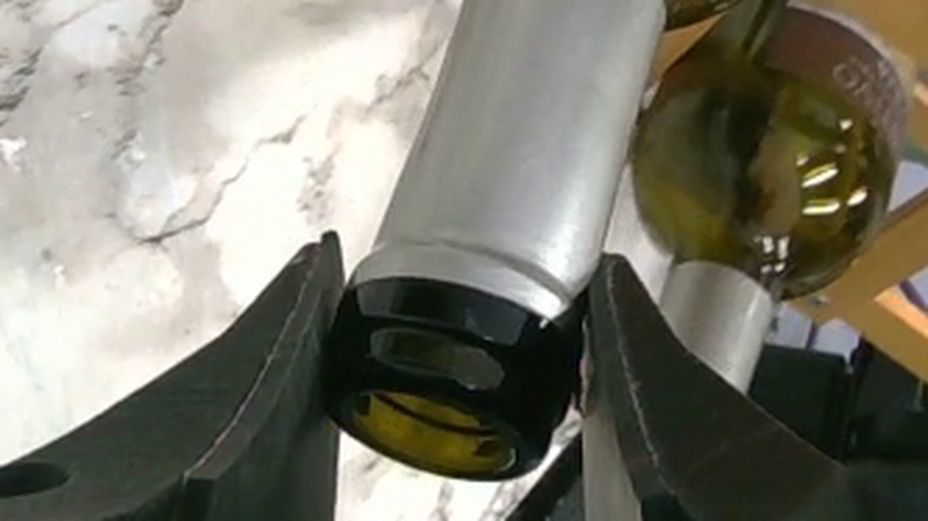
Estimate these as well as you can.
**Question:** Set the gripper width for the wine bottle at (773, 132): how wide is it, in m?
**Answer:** 0.091

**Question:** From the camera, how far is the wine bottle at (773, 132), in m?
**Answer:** 0.289

